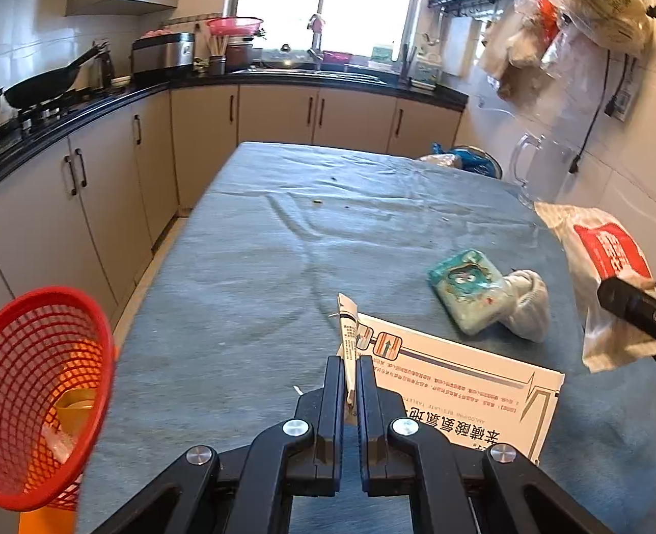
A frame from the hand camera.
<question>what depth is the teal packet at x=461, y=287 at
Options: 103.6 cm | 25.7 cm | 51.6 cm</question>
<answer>25.7 cm</answer>
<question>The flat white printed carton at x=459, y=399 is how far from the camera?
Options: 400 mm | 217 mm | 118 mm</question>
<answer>118 mm</answer>
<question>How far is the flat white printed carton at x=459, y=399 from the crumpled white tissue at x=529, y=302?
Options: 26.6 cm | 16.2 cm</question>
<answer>16.2 cm</answer>
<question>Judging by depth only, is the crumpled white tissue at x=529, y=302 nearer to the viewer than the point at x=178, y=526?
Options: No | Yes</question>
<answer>No</answer>
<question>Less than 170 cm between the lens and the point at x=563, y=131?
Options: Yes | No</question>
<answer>Yes</answer>
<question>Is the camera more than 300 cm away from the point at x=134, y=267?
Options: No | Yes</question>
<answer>No</answer>
